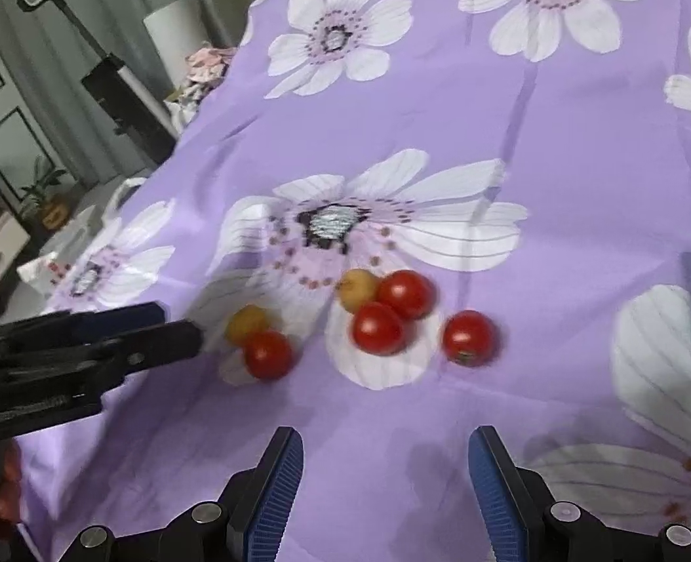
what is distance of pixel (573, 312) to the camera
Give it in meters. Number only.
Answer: 0.180
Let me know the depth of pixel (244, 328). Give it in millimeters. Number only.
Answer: 239
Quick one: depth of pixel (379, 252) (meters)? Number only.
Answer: 0.250
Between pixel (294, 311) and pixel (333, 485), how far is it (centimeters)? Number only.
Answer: 11.8
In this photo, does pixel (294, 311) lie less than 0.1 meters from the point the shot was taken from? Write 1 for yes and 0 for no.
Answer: 0
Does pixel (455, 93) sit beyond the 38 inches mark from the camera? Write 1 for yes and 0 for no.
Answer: 0
